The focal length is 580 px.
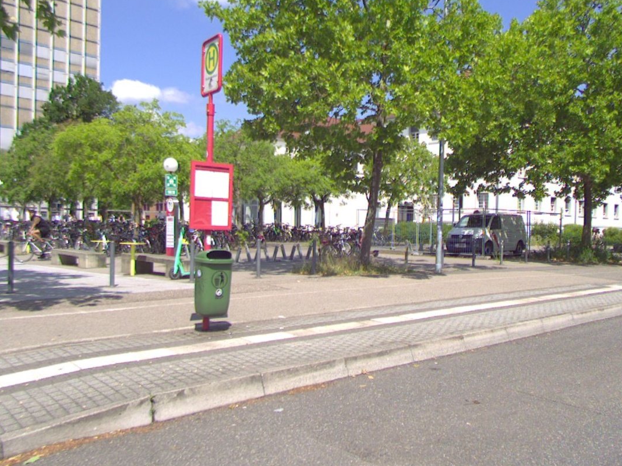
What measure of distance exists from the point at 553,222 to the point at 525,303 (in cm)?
4150

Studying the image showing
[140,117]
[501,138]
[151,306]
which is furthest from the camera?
[501,138]

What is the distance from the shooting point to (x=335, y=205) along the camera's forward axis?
1826 inches

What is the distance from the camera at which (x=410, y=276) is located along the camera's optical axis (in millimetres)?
13481

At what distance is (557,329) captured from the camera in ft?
27.0

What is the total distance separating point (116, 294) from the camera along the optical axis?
8946 mm

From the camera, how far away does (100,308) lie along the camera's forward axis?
7915 millimetres

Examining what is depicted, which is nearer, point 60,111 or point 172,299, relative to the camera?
point 172,299

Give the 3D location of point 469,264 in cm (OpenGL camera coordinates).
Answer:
(511, -100, -1855)

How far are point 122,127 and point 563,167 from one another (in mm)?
17658

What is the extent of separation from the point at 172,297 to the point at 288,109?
296 inches

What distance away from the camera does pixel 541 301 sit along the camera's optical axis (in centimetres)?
1000

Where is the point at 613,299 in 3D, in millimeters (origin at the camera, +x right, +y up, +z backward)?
(5600, -1178, -10560)

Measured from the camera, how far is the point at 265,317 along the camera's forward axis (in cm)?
756

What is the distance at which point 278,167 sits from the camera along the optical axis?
29805 millimetres

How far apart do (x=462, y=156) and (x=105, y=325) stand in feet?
61.4

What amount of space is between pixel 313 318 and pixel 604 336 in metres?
4.05

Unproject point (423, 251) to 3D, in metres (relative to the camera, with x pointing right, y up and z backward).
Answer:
(5.28, -0.80, -27.09)

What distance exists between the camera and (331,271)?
13.9 metres

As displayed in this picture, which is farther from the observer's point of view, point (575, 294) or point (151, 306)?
point (575, 294)

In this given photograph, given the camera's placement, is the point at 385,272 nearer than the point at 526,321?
No

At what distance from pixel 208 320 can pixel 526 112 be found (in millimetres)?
19107

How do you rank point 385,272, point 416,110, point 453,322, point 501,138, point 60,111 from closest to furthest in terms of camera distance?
point 453,322, point 416,110, point 385,272, point 501,138, point 60,111
